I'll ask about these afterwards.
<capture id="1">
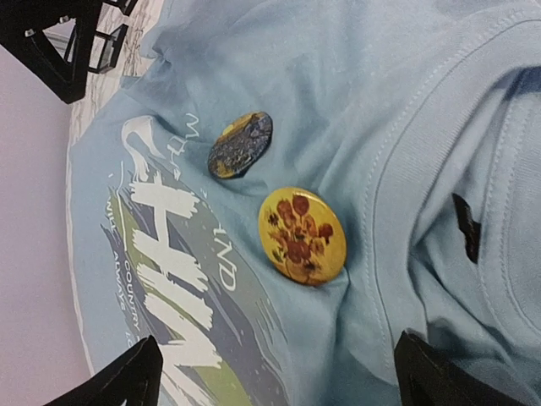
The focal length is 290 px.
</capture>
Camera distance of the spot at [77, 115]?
Roughly 47.1 cm

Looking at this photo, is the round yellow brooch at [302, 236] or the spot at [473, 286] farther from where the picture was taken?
The round yellow brooch at [302, 236]

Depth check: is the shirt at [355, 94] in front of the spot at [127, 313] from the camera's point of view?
Yes

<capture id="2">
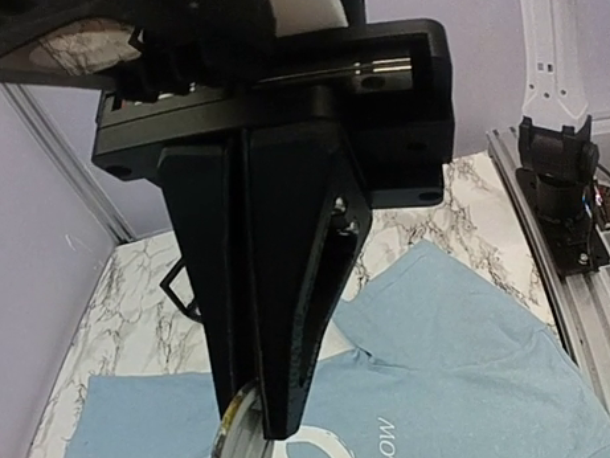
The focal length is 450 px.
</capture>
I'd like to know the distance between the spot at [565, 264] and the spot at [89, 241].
Roughly 79.3 cm

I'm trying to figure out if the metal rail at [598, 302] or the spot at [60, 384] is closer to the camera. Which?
The metal rail at [598, 302]

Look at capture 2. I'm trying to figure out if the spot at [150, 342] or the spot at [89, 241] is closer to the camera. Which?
The spot at [150, 342]

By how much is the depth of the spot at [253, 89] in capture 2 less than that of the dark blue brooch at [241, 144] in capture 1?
4.8 cm

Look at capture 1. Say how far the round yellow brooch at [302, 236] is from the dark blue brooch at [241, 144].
Roughly 6.7 cm

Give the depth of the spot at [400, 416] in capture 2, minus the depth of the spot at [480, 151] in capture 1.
31.3 cm

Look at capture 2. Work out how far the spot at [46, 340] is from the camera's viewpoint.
Roughly 63.9 cm

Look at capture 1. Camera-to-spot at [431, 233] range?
Roughly 9.3 cm

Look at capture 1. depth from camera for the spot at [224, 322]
Roughly 16.9 cm

